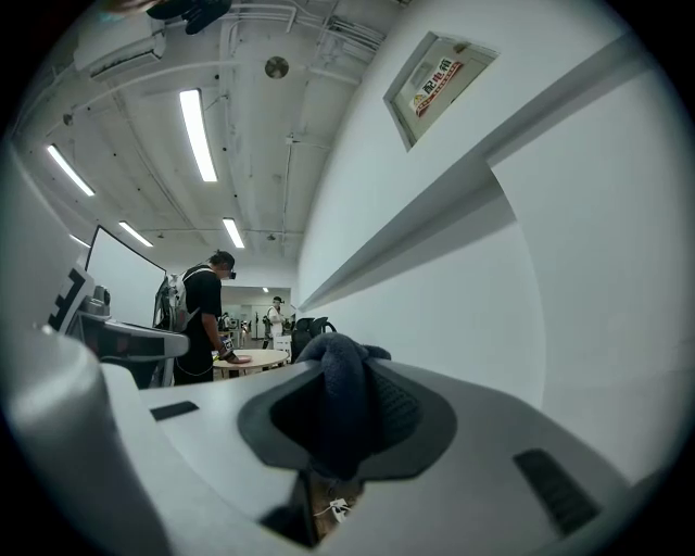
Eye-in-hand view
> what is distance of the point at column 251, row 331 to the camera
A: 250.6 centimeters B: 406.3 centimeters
B: 406.3 centimeters
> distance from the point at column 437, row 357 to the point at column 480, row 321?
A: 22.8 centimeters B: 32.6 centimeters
A: 22.8 centimeters
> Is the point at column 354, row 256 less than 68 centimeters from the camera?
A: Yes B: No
B: No
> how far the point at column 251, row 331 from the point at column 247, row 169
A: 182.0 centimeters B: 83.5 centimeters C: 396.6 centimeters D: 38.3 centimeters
C: 396.6 centimeters
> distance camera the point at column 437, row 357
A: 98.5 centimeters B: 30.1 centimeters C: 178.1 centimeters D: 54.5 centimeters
D: 54.5 centimeters
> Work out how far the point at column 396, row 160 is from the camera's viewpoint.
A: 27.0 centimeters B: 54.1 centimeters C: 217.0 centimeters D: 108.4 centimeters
B: 54.1 centimeters
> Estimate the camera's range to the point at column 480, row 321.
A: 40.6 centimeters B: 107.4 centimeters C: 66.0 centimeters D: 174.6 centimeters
A: 40.6 centimeters
